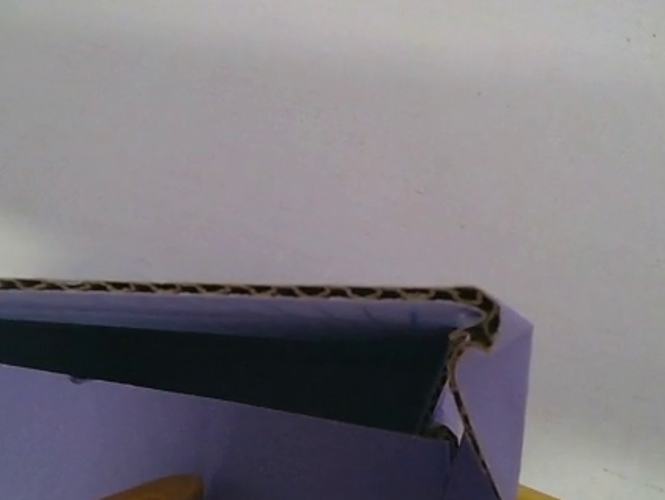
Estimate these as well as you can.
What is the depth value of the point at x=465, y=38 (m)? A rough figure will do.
0.21 m.
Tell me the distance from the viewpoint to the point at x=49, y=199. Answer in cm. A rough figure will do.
22 cm.
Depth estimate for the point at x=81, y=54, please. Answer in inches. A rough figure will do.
9 in.
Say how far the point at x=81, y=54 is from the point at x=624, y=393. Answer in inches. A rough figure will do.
9 in.
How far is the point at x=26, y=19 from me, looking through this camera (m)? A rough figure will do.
0.23 m.
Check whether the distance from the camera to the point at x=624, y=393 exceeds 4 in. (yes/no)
Yes.
